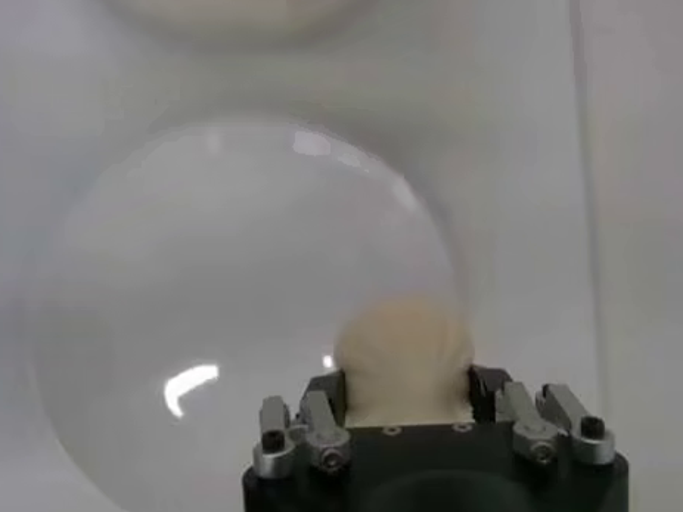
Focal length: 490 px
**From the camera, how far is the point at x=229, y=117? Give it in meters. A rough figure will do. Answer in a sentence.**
From the look of it, the point at x=229, y=117 is 0.40 meters from the camera.

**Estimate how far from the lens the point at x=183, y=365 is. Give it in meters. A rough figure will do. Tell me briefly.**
The depth of the point at x=183, y=365 is 0.38 meters.

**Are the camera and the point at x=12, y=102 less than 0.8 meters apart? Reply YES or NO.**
YES

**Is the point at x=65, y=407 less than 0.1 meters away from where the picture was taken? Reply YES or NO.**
NO

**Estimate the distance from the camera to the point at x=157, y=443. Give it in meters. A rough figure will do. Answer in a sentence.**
Measured from the camera, the point at x=157, y=443 is 0.37 meters away.

